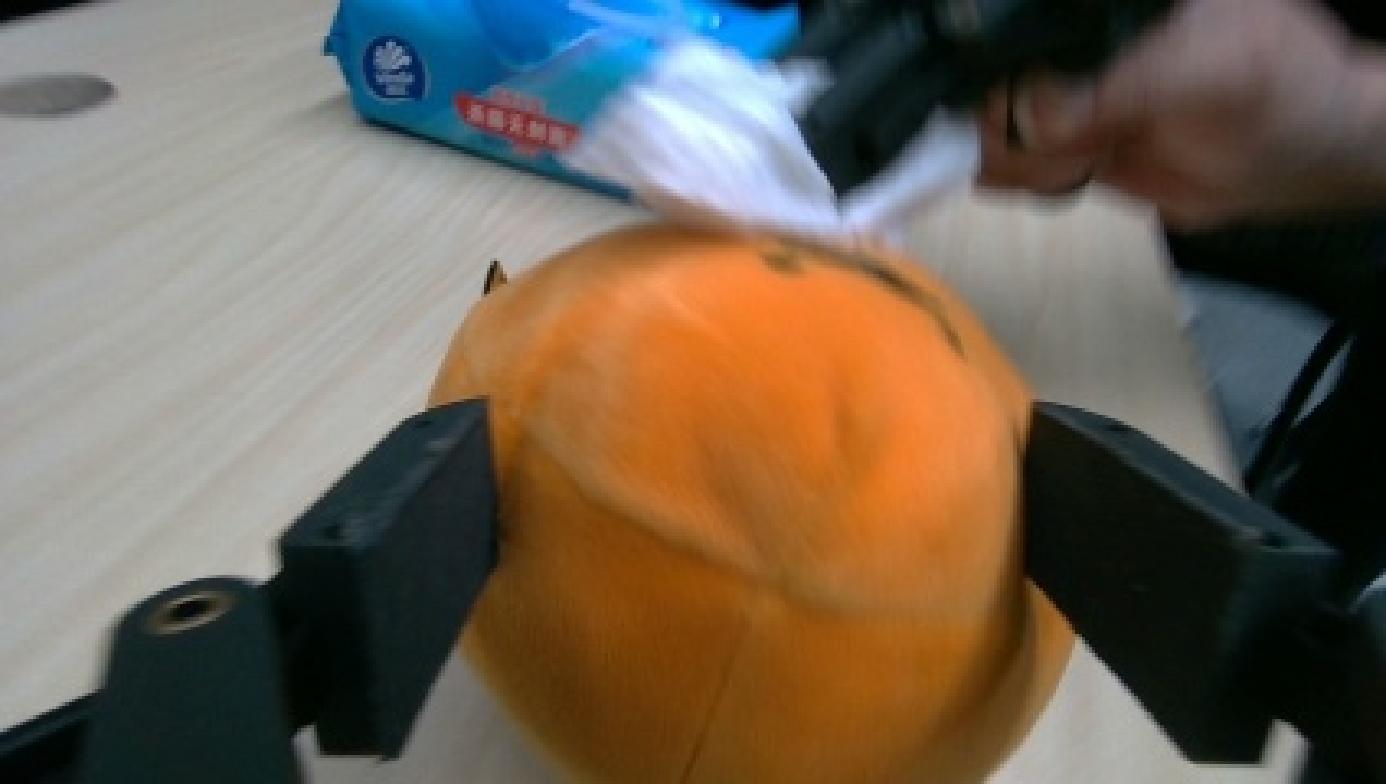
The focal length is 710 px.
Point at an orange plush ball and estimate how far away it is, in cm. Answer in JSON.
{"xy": [763, 615], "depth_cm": 7.9}
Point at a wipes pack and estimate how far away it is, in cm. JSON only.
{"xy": [488, 73], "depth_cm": 29.7}
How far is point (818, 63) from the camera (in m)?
0.145
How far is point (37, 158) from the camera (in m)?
0.286
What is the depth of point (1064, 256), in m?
0.334
